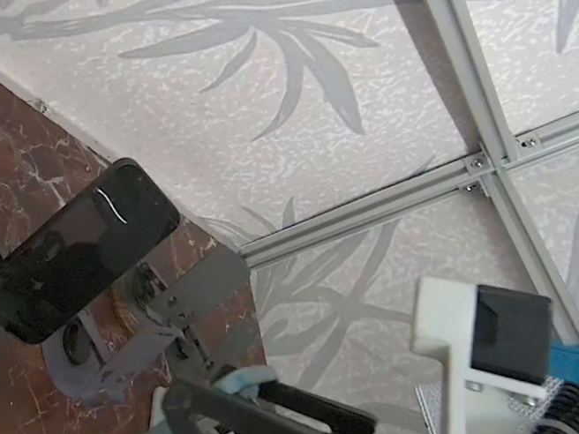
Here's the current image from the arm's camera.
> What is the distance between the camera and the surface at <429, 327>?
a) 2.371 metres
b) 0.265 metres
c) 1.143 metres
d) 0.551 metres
b) 0.265 metres
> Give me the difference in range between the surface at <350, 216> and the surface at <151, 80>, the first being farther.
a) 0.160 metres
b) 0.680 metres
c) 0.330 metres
c) 0.330 metres
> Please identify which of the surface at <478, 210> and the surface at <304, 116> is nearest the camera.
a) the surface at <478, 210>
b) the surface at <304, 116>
b) the surface at <304, 116>
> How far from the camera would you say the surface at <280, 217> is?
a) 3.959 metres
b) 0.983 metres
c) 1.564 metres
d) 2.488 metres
b) 0.983 metres
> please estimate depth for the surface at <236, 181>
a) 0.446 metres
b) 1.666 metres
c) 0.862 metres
c) 0.862 metres
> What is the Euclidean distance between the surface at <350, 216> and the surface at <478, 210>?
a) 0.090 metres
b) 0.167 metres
b) 0.167 metres
